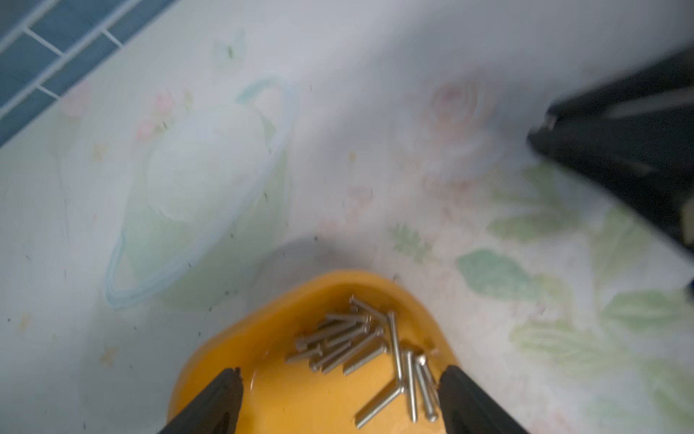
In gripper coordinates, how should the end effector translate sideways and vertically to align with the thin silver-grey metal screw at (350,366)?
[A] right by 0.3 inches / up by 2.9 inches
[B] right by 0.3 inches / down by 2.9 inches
B
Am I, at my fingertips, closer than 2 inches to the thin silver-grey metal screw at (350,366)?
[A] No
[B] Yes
A
